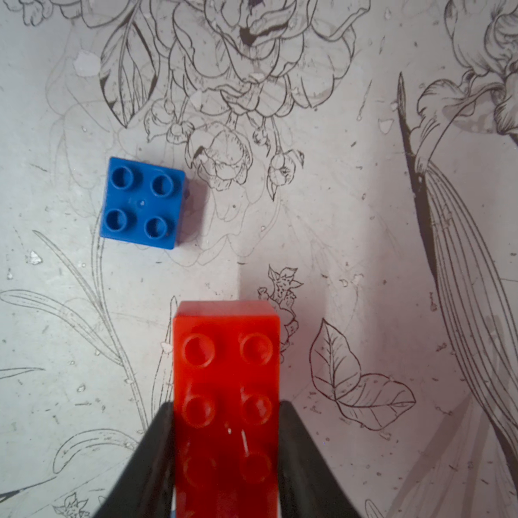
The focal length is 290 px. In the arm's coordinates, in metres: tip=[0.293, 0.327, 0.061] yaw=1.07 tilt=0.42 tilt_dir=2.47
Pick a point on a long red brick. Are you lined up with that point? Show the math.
Long red brick: at (226, 386)
Where the gripper would land: (228, 419)
Offset right in the picture ≈ -0.002 m
Offset up in the picture ≈ 0.016 m
Picture right, in the arm's axes = (cos(yaw), sin(yaw)) = (cos(1.07), sin(1.07)) = (0.480, 0.877)
Picture up, in the arm's axes = (-sin(yaw), cos(yaw)) = (-0.877, 0.480)
Move = offset right × picture right + offset up × picture up = -0.002 × (0.480, 0.877) + 0.016 × (-0.877, 0.480) = (-0.015, 0.006) m
Goal = tip + move = (0.293, 0.327) + (-0.015, 0.006) = (0.278, 0.333) m
Length of the move = √((-0.015)² + 0.006²) = 0.016 m
Lined up (within 0.02 m)? 0.016 < 0.02, so yes
